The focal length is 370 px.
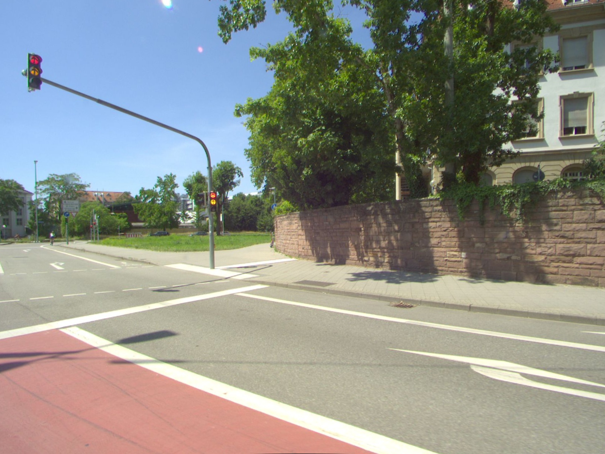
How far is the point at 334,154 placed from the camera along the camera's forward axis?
15448mm

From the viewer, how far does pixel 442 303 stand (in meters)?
7.87

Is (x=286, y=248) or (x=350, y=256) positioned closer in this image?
(x=350, y=256)

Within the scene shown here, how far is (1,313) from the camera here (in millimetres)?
7139

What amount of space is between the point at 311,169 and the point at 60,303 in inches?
432

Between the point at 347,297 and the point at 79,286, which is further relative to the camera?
the point at 79,286

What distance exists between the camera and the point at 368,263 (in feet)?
46.2

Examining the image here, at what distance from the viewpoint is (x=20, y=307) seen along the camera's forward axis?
7.72 metres

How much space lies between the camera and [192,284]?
11316mm

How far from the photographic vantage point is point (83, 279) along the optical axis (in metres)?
12.4

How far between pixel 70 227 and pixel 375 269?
8347 cm

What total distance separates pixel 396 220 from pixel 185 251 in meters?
16.9

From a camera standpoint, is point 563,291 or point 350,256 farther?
point 350,256

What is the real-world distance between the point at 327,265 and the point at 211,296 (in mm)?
6841

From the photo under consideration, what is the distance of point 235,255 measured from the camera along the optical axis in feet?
70.0

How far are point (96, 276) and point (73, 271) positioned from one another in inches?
95.0

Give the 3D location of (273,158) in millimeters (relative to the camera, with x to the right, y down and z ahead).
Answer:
(-2700, -6258, 35364)

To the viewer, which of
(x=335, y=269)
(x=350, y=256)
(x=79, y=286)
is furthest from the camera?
(x=350, y=256)

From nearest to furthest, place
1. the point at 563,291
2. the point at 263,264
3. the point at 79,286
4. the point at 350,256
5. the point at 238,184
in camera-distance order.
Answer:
the point at 563,291
the point at 79,286
the point at 350,256
the point at 263,264
the point at 238,184

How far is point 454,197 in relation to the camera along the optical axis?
1113 centimetres

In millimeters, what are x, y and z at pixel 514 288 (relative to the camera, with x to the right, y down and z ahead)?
(5217, 1465, 9167)

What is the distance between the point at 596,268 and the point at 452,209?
148 inches

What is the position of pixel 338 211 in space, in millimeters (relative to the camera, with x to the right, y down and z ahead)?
(1506, -626, 15516)
